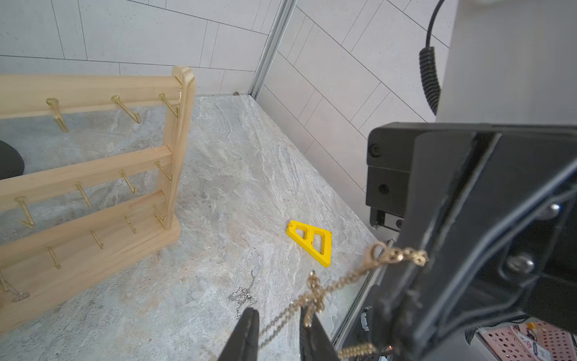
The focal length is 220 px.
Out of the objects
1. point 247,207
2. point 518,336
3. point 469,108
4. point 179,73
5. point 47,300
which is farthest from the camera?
point 518,336

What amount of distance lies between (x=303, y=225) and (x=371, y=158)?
0.42 m

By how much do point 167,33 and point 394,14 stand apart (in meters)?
0.56

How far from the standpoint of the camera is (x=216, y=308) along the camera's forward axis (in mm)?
347

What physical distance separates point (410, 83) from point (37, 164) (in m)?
0.80

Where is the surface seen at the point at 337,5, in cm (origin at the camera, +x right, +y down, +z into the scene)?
(13.5, -45.2, 62.8)

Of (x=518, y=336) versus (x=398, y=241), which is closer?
(x=398, y=241)

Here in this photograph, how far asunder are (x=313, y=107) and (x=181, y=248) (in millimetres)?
572

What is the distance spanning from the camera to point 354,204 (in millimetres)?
748

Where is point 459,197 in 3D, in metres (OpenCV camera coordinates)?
(0.054, 0.005, 0.071)

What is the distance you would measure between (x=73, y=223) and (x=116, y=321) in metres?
0.14

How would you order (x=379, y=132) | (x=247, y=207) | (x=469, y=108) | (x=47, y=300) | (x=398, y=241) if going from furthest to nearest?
1. (x=247, y=207)
2. (x=47, y=300)
3. (x=379, y=132)
4. (x=469, y=108)
5. (x=398, y=241)

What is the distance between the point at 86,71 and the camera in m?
0.46

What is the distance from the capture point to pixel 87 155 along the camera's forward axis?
0.40 meters

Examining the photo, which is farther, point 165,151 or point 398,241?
point 165,151

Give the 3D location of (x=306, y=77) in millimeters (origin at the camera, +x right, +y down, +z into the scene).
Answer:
(55, -315, 733)

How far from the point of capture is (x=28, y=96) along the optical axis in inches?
5.47

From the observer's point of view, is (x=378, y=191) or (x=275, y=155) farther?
(x=275, y=155)

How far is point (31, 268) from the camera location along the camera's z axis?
252mm

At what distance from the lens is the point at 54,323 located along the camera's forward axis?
25.0 cm

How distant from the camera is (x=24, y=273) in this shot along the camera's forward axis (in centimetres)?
24.7

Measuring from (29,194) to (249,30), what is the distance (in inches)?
26.43

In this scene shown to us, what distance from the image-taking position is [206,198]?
1.532ft
